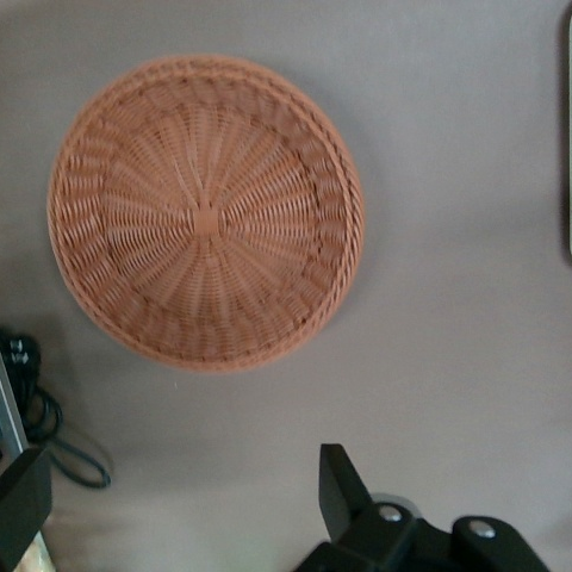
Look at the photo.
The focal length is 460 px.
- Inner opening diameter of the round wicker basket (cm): 27.5
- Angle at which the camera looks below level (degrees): 72
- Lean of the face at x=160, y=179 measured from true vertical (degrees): 89
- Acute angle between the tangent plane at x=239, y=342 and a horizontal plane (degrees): 49
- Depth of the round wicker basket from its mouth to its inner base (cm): 4.6
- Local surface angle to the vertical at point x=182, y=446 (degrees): 90
